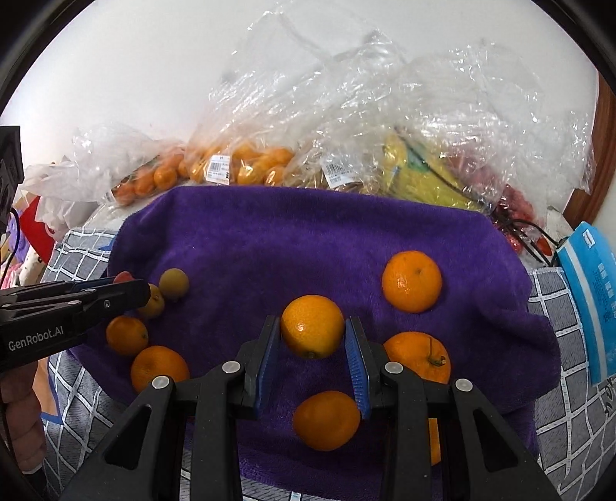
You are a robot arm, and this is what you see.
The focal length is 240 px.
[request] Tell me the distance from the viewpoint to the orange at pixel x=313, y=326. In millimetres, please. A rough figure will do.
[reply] around 109 millimeters
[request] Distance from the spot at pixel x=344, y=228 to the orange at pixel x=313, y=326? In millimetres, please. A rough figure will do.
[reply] around 113 millimeters
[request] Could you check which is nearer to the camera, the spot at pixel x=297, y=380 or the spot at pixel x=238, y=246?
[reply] the spot at pixel x=297, y=380
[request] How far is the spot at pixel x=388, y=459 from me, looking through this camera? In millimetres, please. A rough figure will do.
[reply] around 43 millimeters
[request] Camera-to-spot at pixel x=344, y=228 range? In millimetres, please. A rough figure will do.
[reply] around 202 millimeters
